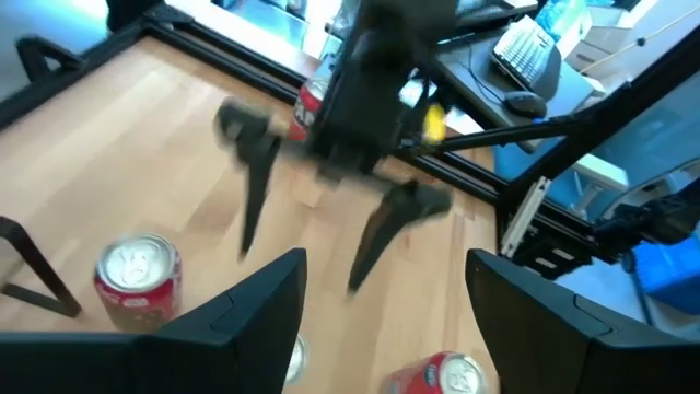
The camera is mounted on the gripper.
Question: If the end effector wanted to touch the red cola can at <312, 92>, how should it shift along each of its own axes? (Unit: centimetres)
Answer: 7.0 centimetres to the left; 2.8 centimetres up; 42.5 centimetres forward

